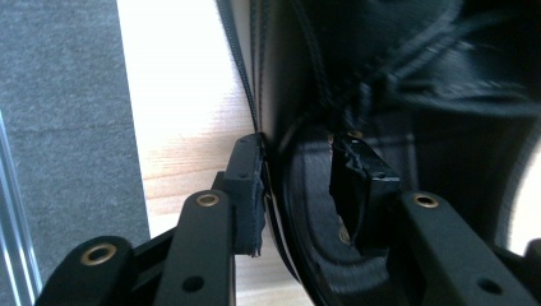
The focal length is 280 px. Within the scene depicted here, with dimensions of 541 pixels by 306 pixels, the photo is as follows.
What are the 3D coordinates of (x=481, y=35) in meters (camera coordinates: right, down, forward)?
(0.116, -0.065, 0.151)

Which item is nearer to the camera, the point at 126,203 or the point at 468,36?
the point at 468,36

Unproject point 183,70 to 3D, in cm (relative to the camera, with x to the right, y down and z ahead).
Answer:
(-4.9, -4.6, 15.4)

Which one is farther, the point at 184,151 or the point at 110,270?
the point at 184,151

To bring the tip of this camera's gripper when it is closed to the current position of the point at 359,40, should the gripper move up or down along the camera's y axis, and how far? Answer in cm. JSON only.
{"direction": "up", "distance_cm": 5.2}

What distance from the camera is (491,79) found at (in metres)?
0.158

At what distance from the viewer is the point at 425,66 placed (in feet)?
0.470

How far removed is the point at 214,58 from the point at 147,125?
54mm

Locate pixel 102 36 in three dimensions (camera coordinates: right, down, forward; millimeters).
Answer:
(-462, -322, 755)

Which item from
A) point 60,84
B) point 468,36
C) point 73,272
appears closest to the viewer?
point 73,272

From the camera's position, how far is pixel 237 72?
0.514 ft

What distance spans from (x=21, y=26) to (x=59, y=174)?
41.0cm

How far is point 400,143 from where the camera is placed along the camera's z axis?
15.6 centimetres

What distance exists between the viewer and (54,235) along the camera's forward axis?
0.828m

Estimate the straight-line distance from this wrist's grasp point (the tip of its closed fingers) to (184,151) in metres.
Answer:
0.077

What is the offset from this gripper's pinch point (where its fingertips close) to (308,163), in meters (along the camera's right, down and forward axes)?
(0.008, 0.003, 0.024)

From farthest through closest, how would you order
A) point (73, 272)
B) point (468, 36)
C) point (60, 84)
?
1. point (60, 84)
2. point (468, 36)
3. point (73, 272)

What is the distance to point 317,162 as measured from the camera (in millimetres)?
137

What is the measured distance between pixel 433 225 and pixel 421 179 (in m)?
0.114

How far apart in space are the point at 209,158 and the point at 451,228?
0.416ft

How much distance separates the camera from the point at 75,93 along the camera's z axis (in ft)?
2.530

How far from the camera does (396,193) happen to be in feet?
0.249

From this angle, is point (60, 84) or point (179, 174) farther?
point (60, 84)

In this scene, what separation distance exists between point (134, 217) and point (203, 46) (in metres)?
0.819

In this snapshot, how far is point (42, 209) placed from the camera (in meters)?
0.814

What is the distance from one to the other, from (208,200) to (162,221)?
10.7 centimetres

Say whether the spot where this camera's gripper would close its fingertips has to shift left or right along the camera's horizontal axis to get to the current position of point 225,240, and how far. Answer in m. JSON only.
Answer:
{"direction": "left", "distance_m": 0.020}
